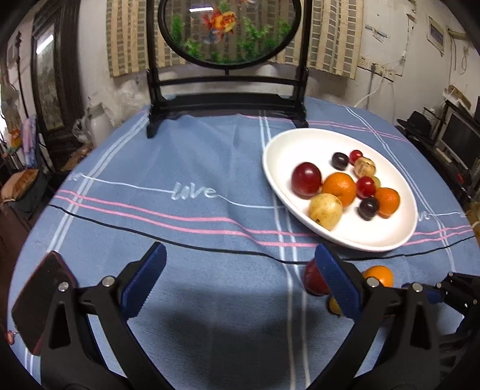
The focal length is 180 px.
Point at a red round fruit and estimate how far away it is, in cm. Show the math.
Location: (305, 176)
Opposite edges: (306, 162), (306, 196)
Size in the image = 196 - 162 = 34 px
Physical size ≈ 4.1 cm
Distance from the camera = focal length * physical size / size in the image = 180 * 4.1 / 34 = 21.7 cm
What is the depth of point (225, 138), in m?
0.33
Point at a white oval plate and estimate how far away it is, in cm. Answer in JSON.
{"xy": [294, 146], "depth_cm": 29.3}
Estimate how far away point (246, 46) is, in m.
0.30
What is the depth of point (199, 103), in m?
0.39
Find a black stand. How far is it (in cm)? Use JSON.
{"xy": [292, 106], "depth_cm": 39.3}
